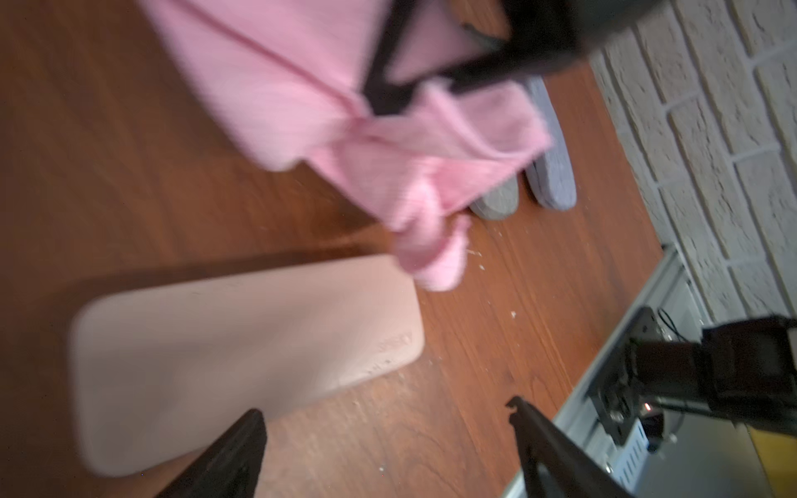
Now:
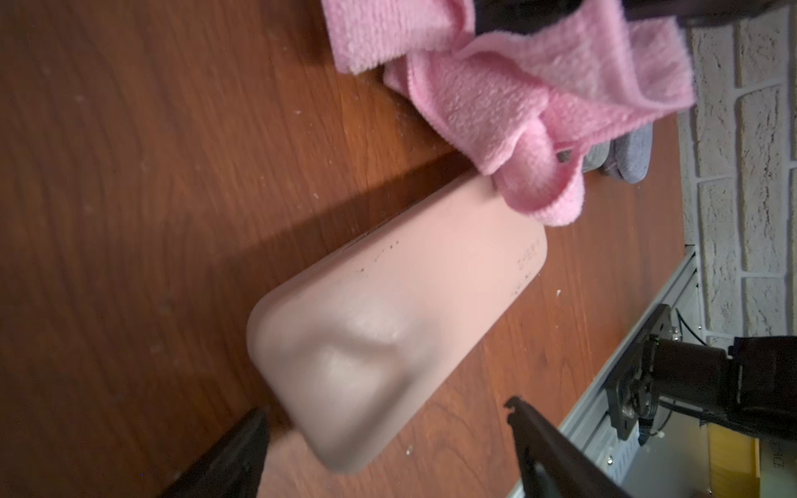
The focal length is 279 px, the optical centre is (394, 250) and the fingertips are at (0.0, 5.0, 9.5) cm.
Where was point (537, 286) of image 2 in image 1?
[488, 312]
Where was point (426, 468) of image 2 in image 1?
[400, 483]
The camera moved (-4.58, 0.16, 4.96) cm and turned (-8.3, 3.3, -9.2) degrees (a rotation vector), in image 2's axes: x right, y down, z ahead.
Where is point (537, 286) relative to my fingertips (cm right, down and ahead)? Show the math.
Match in image 1: (488, 312)
Lens distortion: small
Without the rotation = (488, 312) rotated by (8.3, -3.3, 9.2) degrees = (461, 282)
Disparity in x = 461 - 537 = -76 px
Pixels from centre = 461 - 394 = 67 px
Depth = (focal length × move right - pixels from centre × move ahead) / disparity = (279 × (-4.58) - 67 × 4.96) / (-76) = (-1277.82 - 332.32) / (-76) = -1610.14 / (-76) = 21.2 cm
Right of the camera = (x - centre x) × depth / focal length = (537 - 394) × 21.2 / 279 = 10.9 cm
Down from the camera = (y - centre y) × depth / focal length = (286 - 250) × 21.2 / 279 = 2.7 cm
From the fingertips = (right, down, depth) - fingertips = (10.9, 2.7, 21.2) - (0.0, 5.0, 9.5) = (10.9, -2.3, 11.7) cm
Between the fingers? no
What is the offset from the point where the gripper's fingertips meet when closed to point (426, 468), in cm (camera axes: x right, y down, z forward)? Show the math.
Match in image 1: (400, 483)
Lens distortion: small
Without the rotation = (400, 483) rotated by (8.3, -3.3, 9.2) degrees = (353, 419)
Disparity in x = 353 - 426 = -73 px
Pixels from centre = 353 - 394 = -41 px
Depth = (focal length × move right - pixels from centre × move ahead) / disparity = (279 × (-4.58) - (-41) × 4.96) / (-73) = (-1277.82 - (-203.36)) / (-73) = -1074.46 / (-73) = 14.7 cm
Right of the camera ≈ 1.7 cm
Down from the camera ≈ 10.7 cm
From the fingertips = (right, down, depth) - fingertips = (1.7, 10.7, 14.7) - (0.0, 5.0, 9.5) = (1.7, 5.7, 5.2) cm
Between the fingers? no
